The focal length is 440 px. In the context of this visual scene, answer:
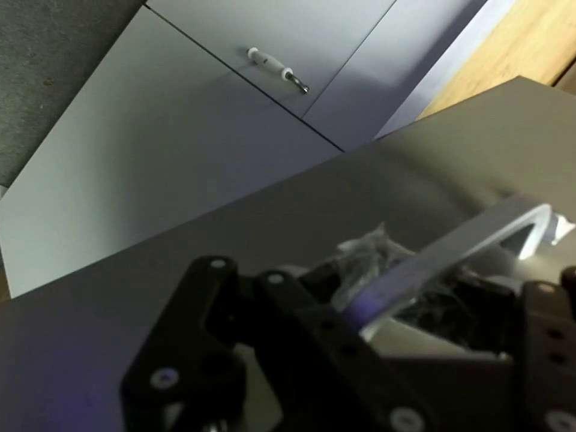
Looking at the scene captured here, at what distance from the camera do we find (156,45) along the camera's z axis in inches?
31.35

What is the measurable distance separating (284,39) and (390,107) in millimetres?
207

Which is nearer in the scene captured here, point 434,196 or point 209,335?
point 209,335

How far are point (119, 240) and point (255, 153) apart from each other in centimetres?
28.1

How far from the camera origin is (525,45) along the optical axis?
0.476 meters

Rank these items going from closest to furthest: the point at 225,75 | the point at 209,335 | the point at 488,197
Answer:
the point at 209,335
the point at 488,197
the point at 225,75

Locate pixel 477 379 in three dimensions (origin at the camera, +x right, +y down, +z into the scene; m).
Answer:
(0.038, 0.033, 0.089)

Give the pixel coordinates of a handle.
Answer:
(463, 246)

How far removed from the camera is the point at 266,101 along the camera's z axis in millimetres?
604

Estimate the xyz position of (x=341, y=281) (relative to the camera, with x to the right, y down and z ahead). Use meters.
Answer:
(0.015, 0.018, 0.123)

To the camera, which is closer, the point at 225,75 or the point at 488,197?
the point at 488,197

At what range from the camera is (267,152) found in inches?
22.92

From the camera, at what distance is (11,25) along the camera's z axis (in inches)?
35.71

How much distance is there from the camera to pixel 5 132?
3.356 ft

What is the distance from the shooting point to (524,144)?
237mm

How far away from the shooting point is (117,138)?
2.601 ft

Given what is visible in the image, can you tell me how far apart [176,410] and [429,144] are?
8.12 inches
